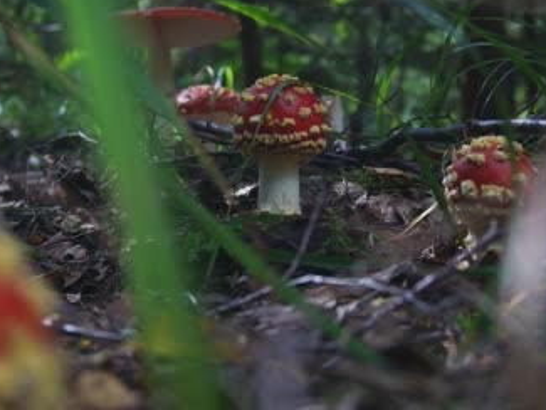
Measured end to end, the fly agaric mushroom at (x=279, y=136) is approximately 9.5 cm.
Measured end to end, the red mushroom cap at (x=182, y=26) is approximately 11.8 cm.
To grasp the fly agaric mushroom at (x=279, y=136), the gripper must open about 6.3 cm.
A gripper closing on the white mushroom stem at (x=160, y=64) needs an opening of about 2.4 cm.
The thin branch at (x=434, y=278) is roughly 0.5 cm across.
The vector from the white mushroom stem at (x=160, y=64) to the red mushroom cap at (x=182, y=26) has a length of 6.3 cm.
